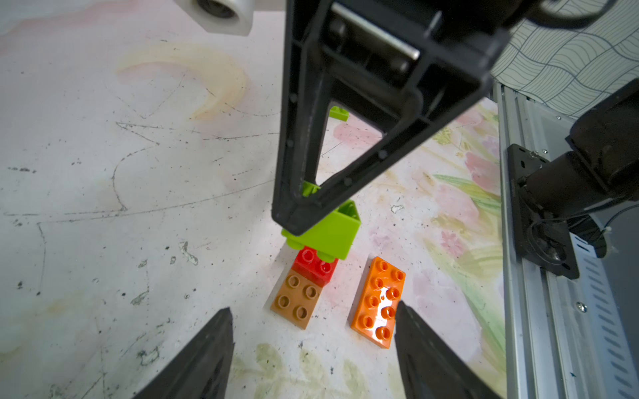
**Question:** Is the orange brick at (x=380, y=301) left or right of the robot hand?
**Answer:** right

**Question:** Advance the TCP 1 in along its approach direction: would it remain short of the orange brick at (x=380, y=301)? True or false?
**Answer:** true

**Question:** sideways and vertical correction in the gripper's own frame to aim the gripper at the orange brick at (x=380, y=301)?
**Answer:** right 2.3 in, down 3.1 in

